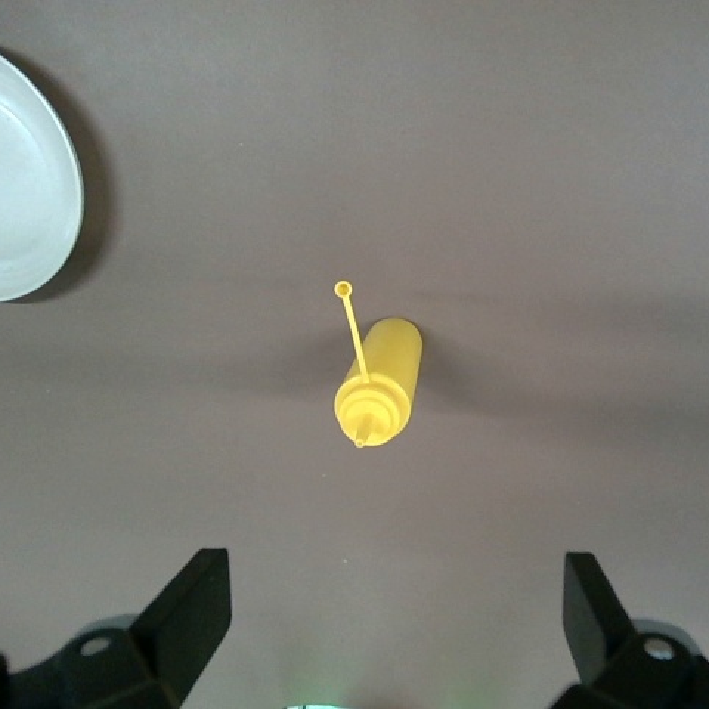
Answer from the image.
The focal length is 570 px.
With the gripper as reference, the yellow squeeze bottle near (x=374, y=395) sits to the left.
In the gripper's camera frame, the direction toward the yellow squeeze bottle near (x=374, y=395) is up.
